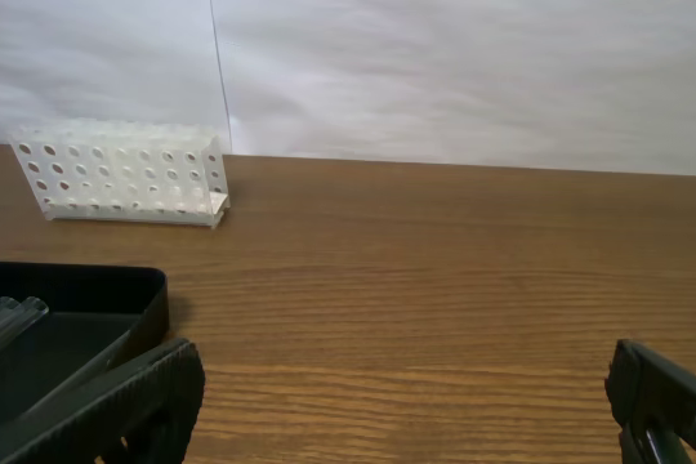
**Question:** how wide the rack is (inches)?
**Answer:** 3.9 in

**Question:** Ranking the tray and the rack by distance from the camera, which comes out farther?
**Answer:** the rack

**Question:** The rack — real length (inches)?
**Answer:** 7.6 in

